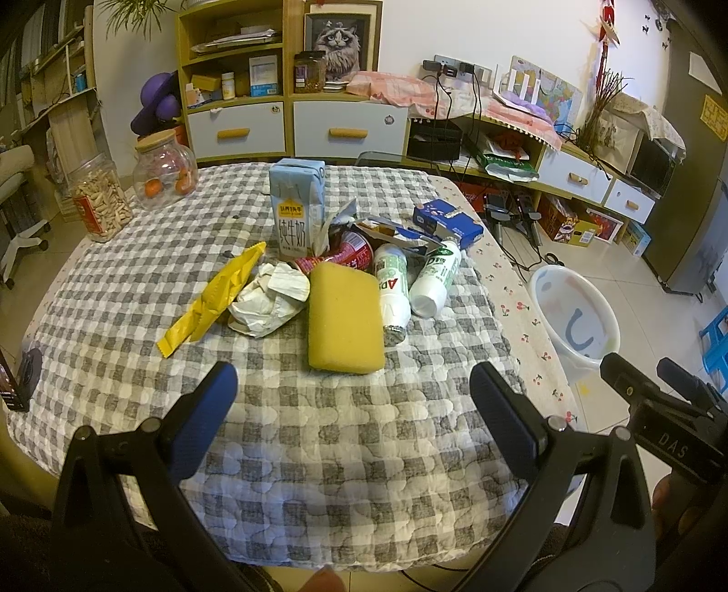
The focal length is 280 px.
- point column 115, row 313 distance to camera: 9.7 in.
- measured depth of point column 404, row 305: 9.8 in.
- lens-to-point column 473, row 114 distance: 28.9 in.
